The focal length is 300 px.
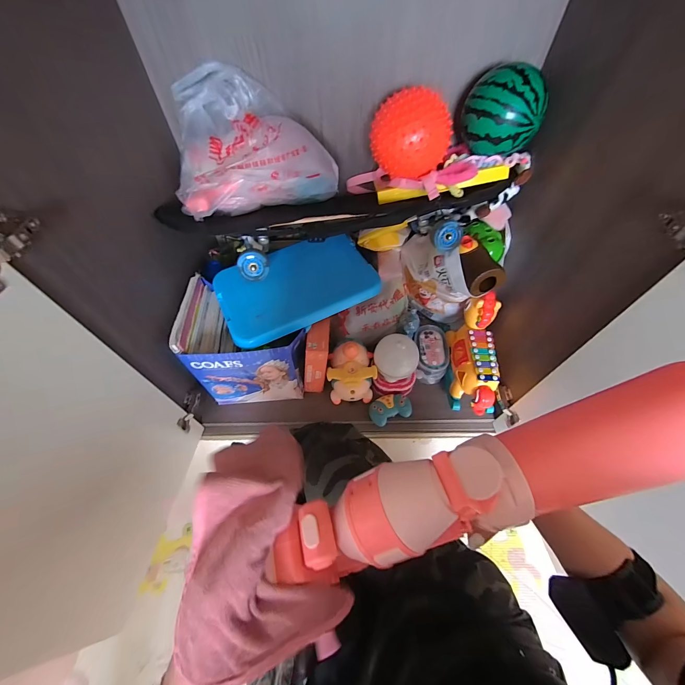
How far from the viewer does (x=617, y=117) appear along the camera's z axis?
1.576ft

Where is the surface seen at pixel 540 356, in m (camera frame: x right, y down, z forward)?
(0.441, 0.032, 0.671)

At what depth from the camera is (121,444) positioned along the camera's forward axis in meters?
0.55

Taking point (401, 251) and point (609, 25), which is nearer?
point (609, 25)

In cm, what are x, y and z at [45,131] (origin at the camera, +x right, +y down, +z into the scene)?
(-42.0, -29.7, 42.4)

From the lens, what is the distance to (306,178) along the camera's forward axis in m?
0.66

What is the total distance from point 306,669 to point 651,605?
35.9 cm

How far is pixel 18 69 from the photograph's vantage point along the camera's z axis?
0.39 m

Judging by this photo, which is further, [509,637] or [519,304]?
[519,304]

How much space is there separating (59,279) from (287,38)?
2.003 feet

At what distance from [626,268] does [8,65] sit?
2.908 feet

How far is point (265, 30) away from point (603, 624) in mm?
999

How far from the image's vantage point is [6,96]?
14.79 inches

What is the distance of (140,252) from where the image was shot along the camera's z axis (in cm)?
60.8

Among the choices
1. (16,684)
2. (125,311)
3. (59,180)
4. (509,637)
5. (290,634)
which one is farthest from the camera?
(16,684)

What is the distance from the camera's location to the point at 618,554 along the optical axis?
0.981ft

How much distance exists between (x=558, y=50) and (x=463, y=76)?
0.17 metres

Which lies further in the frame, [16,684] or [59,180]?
[16,684]

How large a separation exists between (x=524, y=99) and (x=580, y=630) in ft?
2.55

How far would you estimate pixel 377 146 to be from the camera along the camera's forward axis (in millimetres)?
629

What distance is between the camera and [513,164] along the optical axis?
0.63m

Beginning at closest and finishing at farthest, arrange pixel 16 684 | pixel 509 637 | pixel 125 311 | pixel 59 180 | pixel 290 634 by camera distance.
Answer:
1. pixel 290 634
2. pixel 509 637
3. pixel 59 180
4. pixel 125 311
5. pixel 16 684

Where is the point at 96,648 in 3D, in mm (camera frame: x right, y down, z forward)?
(-524, 653, 642)
